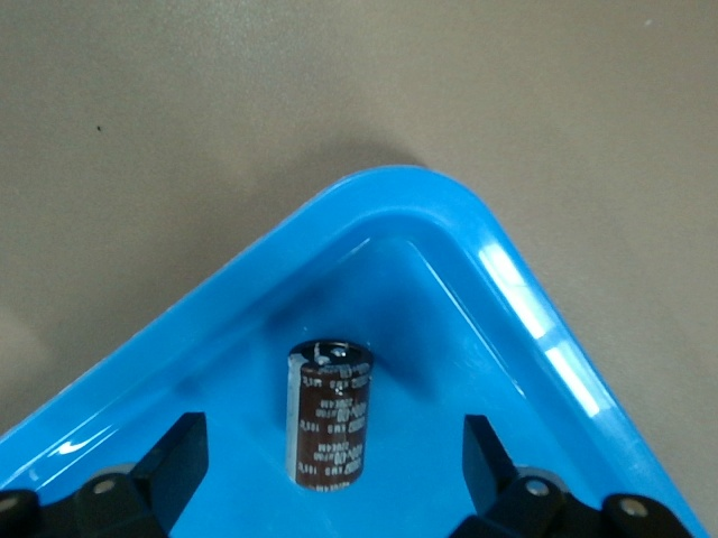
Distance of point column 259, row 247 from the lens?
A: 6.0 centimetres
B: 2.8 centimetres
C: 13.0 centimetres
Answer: C
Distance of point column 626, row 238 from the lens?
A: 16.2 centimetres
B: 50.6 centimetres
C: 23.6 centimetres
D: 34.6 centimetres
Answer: A
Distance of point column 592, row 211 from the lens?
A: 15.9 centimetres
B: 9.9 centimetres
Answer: A
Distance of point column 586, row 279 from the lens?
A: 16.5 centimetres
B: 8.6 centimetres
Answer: A
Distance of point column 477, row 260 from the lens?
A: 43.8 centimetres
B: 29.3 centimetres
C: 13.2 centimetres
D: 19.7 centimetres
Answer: C
